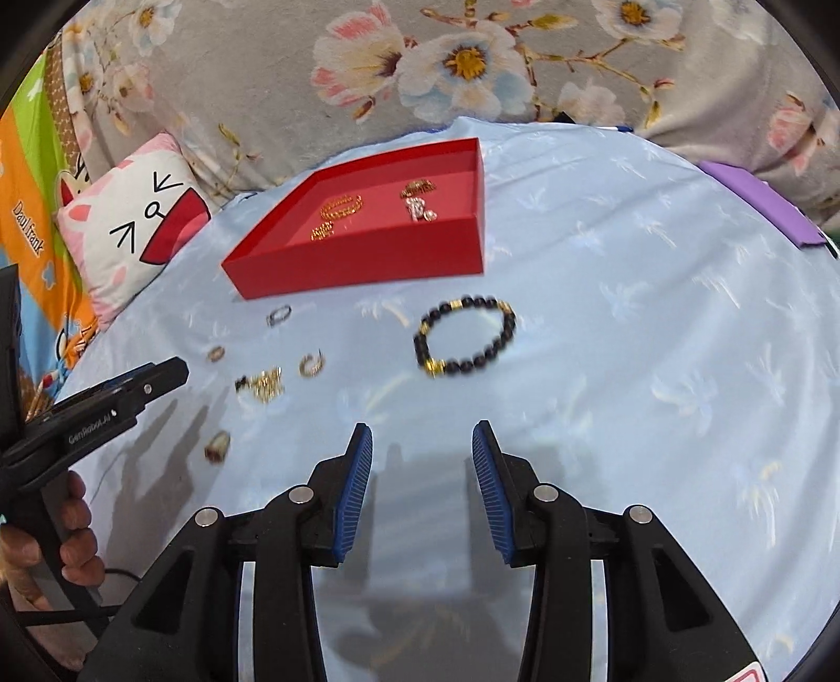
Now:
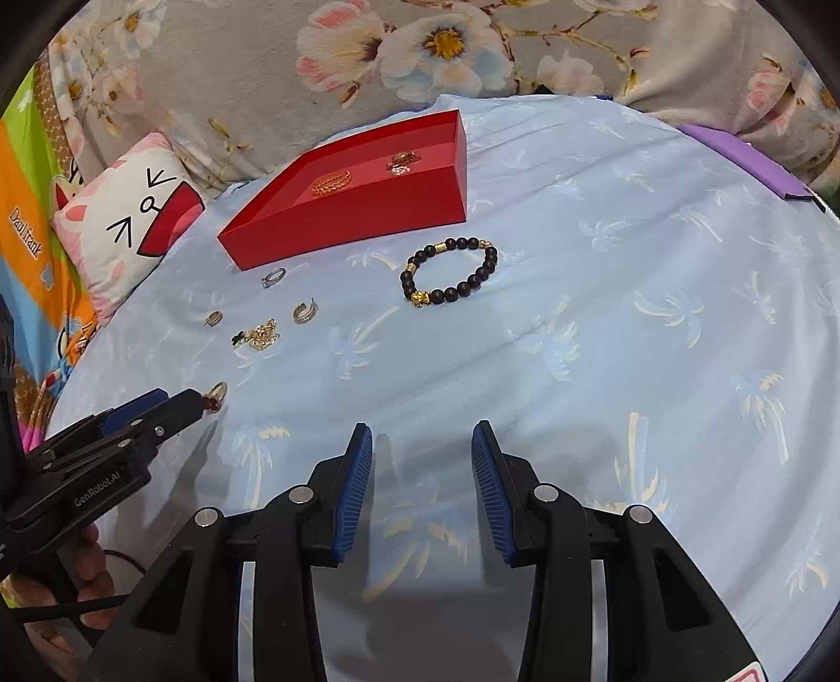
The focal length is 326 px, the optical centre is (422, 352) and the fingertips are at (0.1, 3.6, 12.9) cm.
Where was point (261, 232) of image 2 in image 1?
[267, 264]
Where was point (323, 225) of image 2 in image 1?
[332, 265]
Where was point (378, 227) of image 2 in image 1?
[390, 272]
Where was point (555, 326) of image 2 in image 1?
[571, 414]
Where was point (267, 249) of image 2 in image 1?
[273, 282]
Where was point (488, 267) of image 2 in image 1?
[505, 337]
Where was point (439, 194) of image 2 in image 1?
[457, 244]
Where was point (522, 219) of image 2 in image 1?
[541, 277]
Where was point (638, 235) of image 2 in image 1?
[658, 302]
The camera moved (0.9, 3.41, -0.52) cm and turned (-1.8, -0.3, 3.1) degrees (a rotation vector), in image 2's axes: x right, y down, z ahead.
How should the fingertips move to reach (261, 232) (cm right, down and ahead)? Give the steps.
Match in image 1: (267, 264)
Lens distortion: too large to triangulate
Depth by eye ≈ 26.0 cm
Right of the camera ≈ -14.9 cm
Down from the camera ≈ -11.2 cm
From the fingertips = (right, down, depth) - fingertips = (-14.9, -11.2, 26.0) - (0.1, 3.6, 12.9) = (-15.0, -14.8, 13.1) cm
If I closed now, would that point be between the fingertips? no
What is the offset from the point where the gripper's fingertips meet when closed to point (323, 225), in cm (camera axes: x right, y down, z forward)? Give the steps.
Match in image 1: (332, 265)
Lens distortion: too large to triangulate
Depth by eye ≈ 25.2 cm
Right of the camera ≈ -8.4 cm
Down from the camera ≈ -10.8 cm
From the fingertips = (right, down, depth) - fingertips = (-8.4, -10.8, 25.2) - (0.1, 3.6, 12.9) = (-8.5, -14.4, 12.3) cm
If I closed now, would that point be between the fingertips? no
